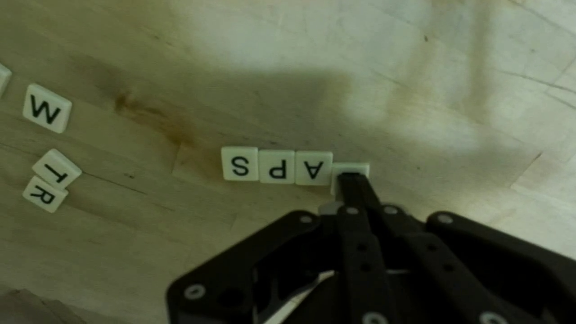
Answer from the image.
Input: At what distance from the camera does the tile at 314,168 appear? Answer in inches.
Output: The tile at 314,168 sits about 6.7 inches away.
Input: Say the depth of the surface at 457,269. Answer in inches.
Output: I'd say 3.4 inches.
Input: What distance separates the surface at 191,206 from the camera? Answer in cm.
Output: About 19.0 centimetres.
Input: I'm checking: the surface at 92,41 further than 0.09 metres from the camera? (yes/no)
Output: Yes
